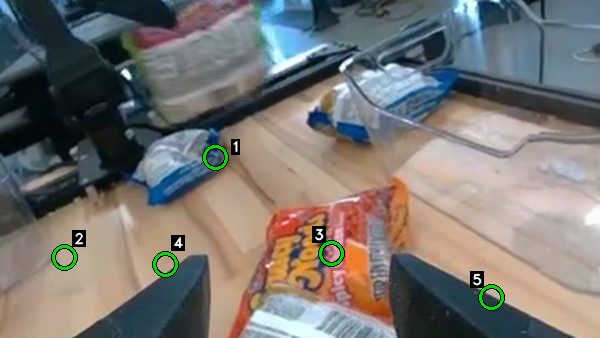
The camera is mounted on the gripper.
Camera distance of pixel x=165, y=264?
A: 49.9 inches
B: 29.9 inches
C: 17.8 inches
C
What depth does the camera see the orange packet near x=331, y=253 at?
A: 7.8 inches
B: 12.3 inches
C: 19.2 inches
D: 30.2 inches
B
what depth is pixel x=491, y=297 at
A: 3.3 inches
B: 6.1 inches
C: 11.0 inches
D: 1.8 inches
A
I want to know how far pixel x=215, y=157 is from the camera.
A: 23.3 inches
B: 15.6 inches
A
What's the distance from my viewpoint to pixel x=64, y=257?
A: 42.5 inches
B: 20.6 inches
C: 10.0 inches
B
